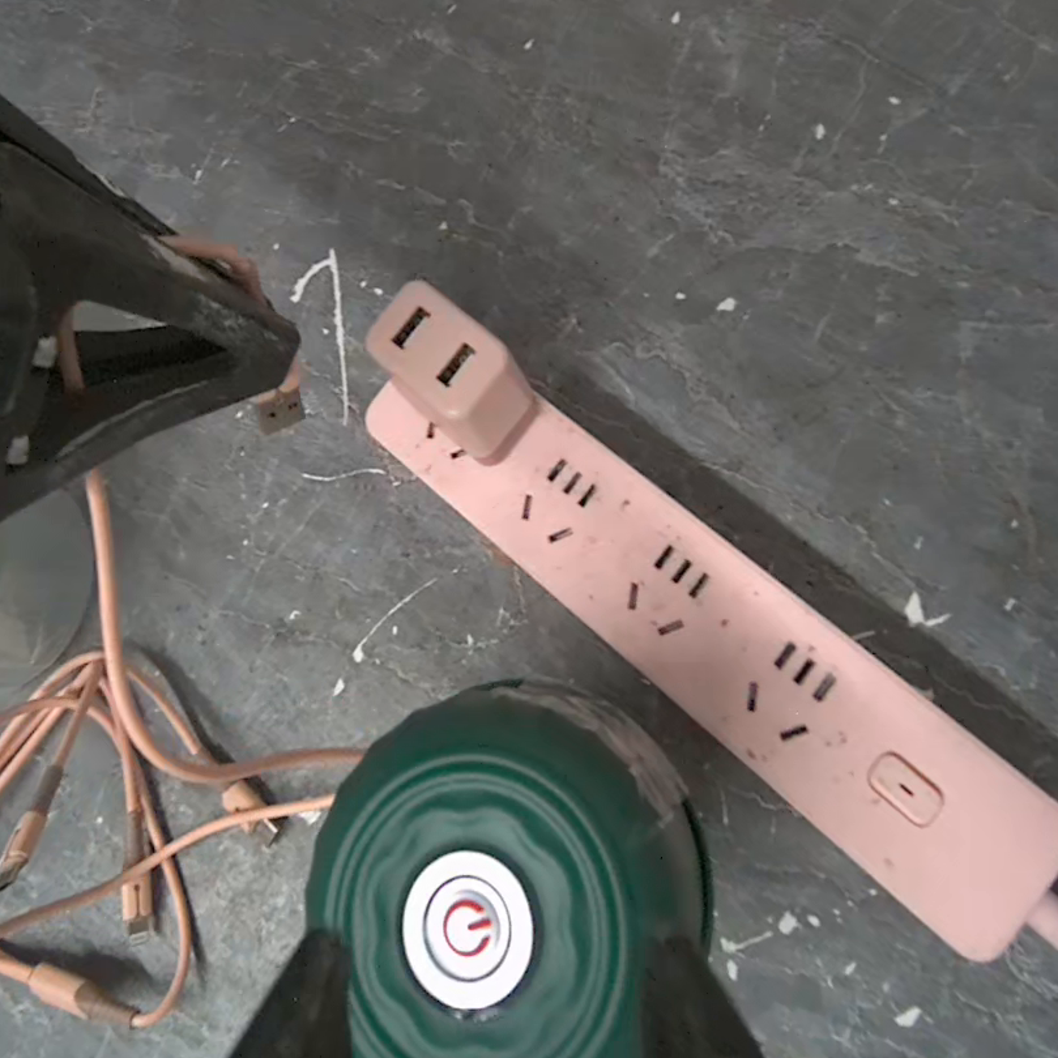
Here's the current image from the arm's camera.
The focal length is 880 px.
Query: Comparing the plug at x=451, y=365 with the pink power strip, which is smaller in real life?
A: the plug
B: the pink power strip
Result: A: the plug
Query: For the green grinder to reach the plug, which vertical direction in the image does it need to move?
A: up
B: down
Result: A: up
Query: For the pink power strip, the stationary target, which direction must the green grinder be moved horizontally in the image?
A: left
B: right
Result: B: right
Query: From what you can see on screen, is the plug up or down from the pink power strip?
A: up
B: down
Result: A: up
